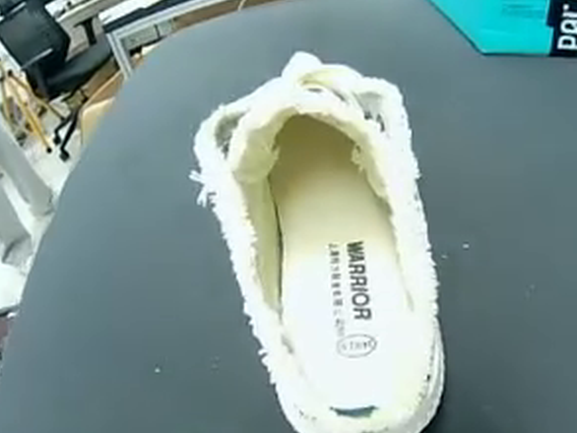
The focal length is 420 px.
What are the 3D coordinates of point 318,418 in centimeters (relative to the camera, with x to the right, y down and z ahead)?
(0.9, 7.2, 13.5)

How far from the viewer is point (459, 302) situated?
0.201 m

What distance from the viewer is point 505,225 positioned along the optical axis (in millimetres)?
230

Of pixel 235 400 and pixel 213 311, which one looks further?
pixel 213 311

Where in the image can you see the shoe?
(333,146)

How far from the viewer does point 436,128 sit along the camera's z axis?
313mm

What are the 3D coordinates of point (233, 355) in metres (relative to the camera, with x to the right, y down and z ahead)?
(-0.031, 0.073, 0.212)

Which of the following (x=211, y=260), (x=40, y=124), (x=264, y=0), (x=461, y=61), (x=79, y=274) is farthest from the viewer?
(x=40, y=124)

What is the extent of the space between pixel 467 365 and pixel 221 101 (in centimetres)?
35.6

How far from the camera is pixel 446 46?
42.7cm

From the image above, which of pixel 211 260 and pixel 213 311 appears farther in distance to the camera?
pixel 211 260

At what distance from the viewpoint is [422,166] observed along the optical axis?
0.284 metres

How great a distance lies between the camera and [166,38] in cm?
70.0

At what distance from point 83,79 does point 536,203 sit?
245.2cm

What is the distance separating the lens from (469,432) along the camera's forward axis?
15.2 cm

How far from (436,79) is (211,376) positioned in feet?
1.082

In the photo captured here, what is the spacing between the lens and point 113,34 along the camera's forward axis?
4.146 ft

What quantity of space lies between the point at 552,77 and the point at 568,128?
103 mm
